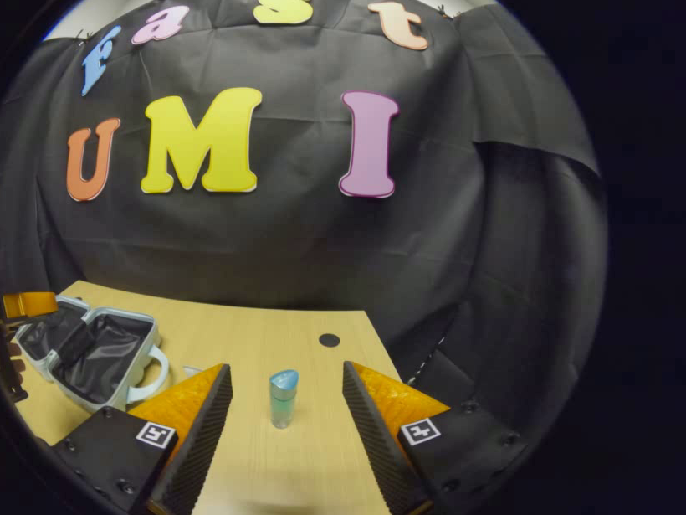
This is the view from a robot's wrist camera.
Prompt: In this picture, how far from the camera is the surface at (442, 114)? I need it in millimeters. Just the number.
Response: 666

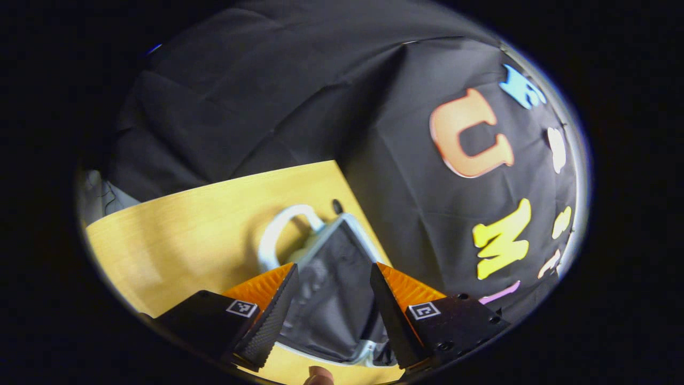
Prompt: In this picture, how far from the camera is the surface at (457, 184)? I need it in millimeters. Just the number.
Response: 433

